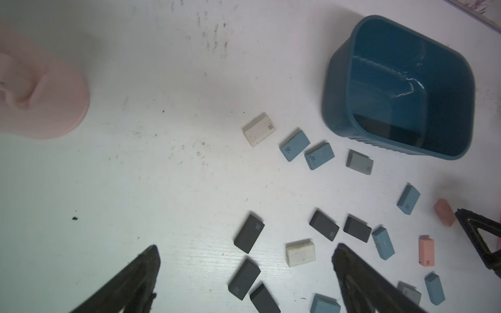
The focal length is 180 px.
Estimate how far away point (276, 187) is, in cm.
26.9
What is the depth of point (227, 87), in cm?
25.8
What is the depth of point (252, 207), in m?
0.260
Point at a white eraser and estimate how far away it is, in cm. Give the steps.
Location: (300, 253)
Endpoints: (286, 257), (314, 250)
Size in the image = sqrt((314 - 286)^2 + (257 - 250)^2) = 29 px
True size: about 4.5 cm
Depth = focal length * true size / size in the image = 180 * 4.5 / 29 = 27.9 cm
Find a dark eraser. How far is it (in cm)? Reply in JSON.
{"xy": [251, 229], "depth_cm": 24.9}
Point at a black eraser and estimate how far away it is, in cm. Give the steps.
Location: (321, 222)
Endpoints: (312, 216), (336, 234)
Size in the image = sqrt((336 - 312)^2 + (234 - 216)^2) = 30 px
True size: about 4.8 cm
Depth = focal length * true size / size in the image = 180 * 4.8 / 30 = 28.8 cm
